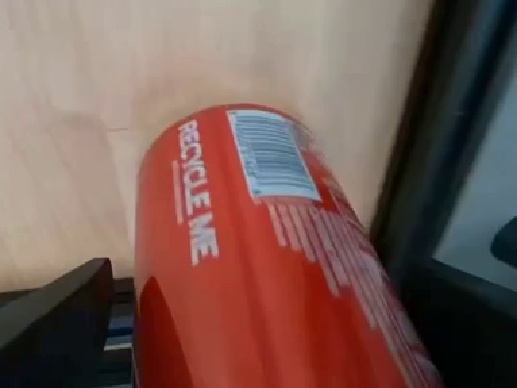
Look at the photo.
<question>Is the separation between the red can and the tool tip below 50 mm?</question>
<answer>Yes.</answer>
